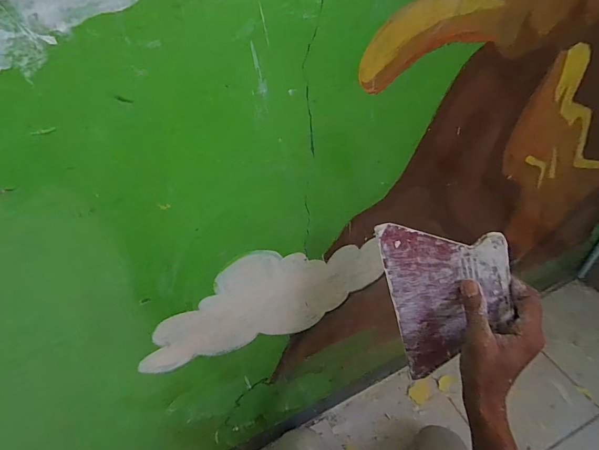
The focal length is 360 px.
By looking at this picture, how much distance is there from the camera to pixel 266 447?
2.828 ft

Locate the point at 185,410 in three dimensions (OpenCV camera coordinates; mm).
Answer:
(-210, 342, 663)

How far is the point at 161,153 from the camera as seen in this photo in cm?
33.4

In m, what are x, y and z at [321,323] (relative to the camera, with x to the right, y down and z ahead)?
(0.042, 0.185, 0.676)

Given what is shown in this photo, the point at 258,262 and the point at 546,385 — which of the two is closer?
the point at 258,262

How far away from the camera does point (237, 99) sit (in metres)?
0.332

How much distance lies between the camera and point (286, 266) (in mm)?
508

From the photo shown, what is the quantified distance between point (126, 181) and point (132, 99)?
0.077 metres

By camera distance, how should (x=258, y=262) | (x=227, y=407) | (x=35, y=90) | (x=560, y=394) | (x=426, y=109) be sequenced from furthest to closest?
(x=560, y=394) → (x=227, y=407) → (x=258, y=262) → (x=426, y=109) → (x=35, y=90)

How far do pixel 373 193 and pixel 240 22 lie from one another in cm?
27.4

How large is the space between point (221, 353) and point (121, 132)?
392mm

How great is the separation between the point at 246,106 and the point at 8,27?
176 millimetres

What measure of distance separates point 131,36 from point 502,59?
423 millimetres

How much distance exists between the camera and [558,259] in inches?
41.73

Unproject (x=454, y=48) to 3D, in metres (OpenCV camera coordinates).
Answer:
(0.172, -0.196, 0.401)

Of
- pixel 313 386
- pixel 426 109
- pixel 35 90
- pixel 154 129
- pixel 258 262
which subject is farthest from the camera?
pixel 313 386

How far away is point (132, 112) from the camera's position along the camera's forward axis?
0.301m

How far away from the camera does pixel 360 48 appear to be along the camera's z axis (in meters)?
0.353

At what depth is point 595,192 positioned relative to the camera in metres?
0.837

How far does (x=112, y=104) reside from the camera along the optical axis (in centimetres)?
29.1

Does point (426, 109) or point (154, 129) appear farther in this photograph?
point (426, 109)

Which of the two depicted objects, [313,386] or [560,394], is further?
[560,394]

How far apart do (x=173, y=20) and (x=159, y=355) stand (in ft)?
1.414
